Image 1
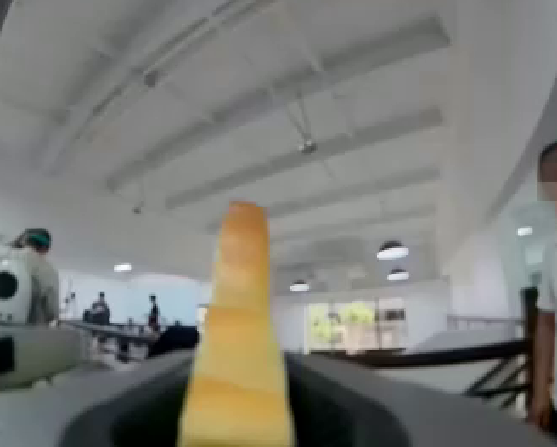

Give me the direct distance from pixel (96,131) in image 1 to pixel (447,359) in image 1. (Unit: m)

3.8

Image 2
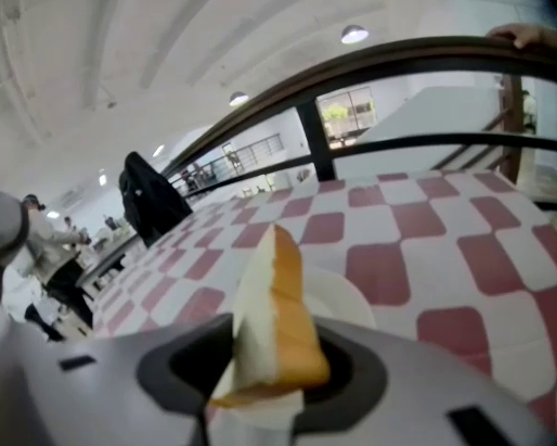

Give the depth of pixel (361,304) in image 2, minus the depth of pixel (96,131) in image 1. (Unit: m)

-2.4

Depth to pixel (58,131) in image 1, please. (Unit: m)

2.5

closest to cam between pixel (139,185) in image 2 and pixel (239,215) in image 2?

pixel (239,215) in image 2

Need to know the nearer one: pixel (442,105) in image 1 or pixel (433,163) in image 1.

pixel (442,105) in image 1

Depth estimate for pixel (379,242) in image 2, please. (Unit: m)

0.2

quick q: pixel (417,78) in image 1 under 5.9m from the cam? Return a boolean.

True

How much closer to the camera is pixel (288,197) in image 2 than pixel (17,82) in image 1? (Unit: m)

1.3

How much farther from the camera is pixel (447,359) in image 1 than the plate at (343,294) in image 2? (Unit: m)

0.9

